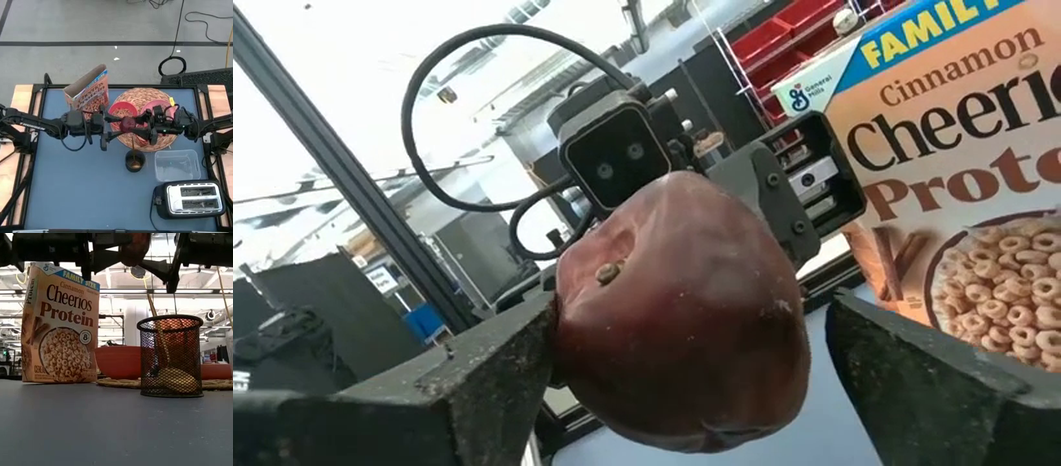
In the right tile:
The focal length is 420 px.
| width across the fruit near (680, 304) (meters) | 0.057 |
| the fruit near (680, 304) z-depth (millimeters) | 84 |
